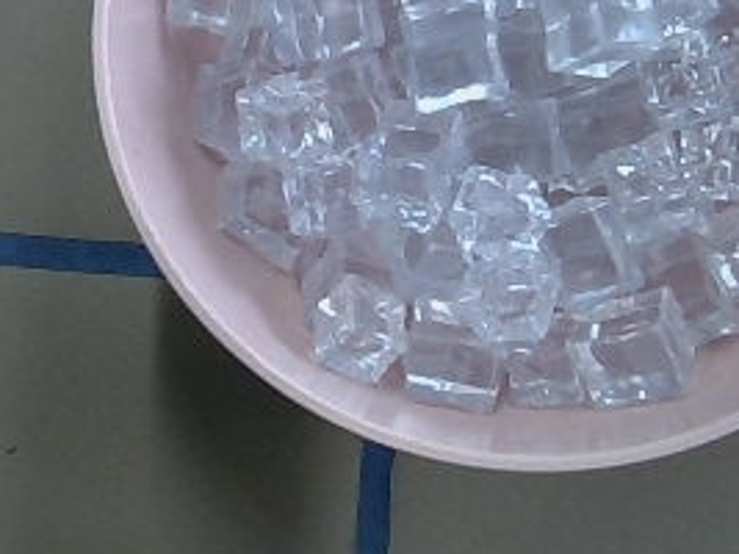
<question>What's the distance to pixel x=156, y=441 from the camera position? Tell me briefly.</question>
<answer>It's roughly 38.1 centimeters from the lens.</answer>
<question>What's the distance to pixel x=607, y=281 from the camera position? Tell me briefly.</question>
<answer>It's roughly 32.4 centimeters from the lens.</answer>
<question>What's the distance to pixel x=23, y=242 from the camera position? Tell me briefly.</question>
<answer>It's roughly 38.8 centimeters from the lens.</answer>
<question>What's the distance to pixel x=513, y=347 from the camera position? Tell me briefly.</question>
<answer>It's roughly 32.4 centimeters from the lens.</answer>
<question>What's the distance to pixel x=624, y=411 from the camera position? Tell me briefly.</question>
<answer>It's roughly 31.3 centimeters from the lens.</answer>
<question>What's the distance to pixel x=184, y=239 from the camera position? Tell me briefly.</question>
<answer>It's roughly 30.9 centimeters from the lens.</answer>
